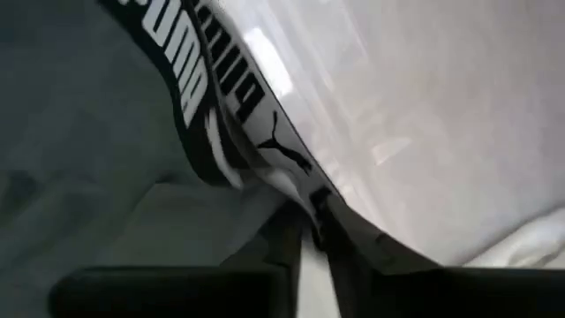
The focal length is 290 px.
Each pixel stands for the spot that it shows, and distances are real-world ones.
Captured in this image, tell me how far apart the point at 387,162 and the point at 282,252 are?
0.151 meters

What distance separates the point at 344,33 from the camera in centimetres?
17.2

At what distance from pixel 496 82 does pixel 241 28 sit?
181mm

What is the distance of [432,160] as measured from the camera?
20.2 cm

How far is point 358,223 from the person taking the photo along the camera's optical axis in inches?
3.17

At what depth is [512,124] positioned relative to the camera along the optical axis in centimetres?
21.0

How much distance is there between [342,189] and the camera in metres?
0.192

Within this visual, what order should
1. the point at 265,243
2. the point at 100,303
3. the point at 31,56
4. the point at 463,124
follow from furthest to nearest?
1. the point at 463,124
2. the point at 31,56
3. the point at 265,243
4. the point at 100,303

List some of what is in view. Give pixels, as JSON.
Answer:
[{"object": "waistband", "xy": [307, 207]}]

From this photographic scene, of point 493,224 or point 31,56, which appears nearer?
point 31,56

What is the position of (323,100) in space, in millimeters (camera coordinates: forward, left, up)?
(178, -24, 37)

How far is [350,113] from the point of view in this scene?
0.183m

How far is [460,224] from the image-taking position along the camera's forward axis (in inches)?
8.58

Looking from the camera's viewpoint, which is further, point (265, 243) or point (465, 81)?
point (465, 81)

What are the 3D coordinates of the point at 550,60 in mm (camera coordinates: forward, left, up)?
(206, -193, 73)

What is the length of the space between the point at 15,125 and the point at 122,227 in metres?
0.079

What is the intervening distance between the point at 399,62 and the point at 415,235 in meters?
0.125

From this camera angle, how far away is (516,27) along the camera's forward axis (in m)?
0.195
